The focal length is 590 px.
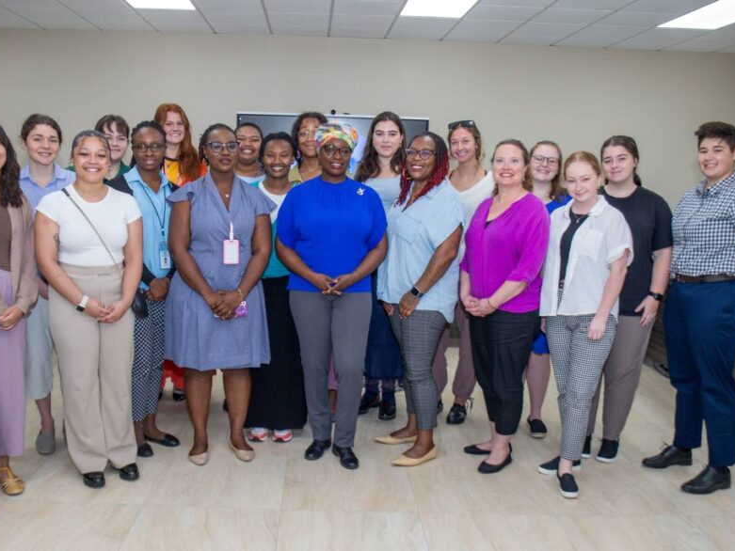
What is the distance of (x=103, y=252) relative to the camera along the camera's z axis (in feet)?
7.84

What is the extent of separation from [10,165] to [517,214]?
213 centimetres

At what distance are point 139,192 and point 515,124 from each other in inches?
237

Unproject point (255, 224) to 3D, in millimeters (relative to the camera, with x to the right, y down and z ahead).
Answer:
(-518, -237, 2678)

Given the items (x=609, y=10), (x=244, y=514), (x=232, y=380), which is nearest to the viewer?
(x=244, y=514)

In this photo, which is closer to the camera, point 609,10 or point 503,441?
point 503,441

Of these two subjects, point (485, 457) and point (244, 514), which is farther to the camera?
point (485, 457)

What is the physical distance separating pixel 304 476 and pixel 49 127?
6.67ft

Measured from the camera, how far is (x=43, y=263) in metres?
2.28

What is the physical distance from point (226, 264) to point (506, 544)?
1.64 metres

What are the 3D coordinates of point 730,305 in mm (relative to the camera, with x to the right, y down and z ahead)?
(1593, 131, 2714)

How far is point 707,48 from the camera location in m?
7.60

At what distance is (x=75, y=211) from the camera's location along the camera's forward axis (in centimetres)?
232

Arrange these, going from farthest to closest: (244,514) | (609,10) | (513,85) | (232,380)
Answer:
(513,85), (609,10), (232,380), (244,514)

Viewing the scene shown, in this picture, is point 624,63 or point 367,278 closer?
point 367,278

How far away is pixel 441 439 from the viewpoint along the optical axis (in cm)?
331

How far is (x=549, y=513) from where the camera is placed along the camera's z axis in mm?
2585

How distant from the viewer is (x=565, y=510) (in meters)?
2.63

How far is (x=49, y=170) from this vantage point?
2.74 meters

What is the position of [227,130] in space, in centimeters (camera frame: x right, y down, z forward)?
(-64, -67, 265)

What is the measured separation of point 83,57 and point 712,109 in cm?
804

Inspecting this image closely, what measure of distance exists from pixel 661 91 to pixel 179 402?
23.7ft

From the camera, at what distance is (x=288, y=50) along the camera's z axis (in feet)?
23.6
